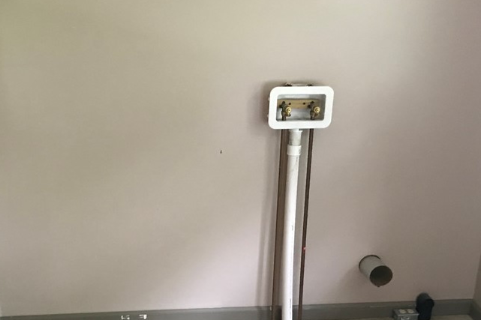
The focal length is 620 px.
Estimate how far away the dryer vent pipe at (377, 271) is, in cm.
270.8
